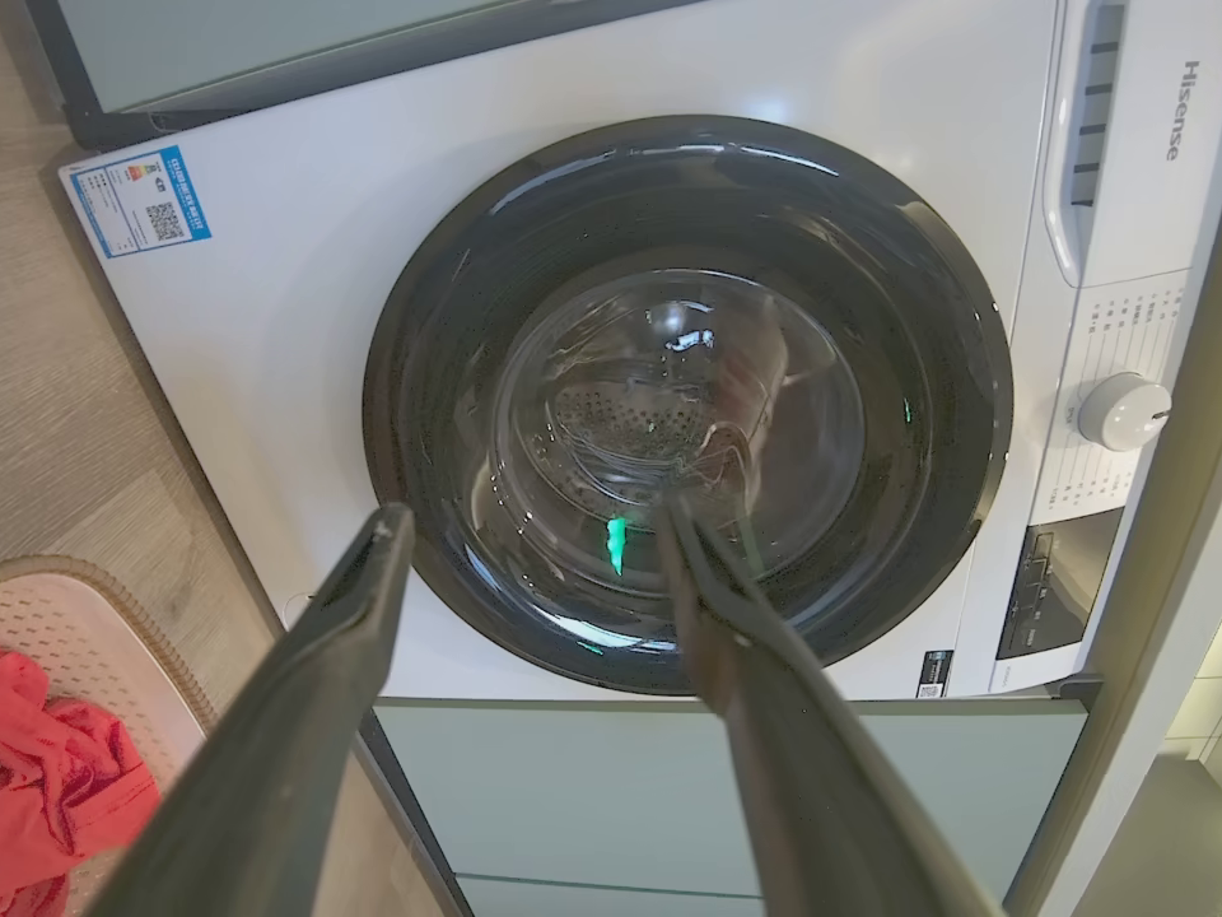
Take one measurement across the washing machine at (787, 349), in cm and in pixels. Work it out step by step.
Actual size ~ 81.8 cm
Endpoints: (145, 352), (1178, 348)
Size in pixels = sqrt((1178 - 145)**2 + (352 - 348)**2) = 1033 px
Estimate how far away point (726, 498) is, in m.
0.541
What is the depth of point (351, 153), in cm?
43.8
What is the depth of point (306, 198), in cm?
45.9
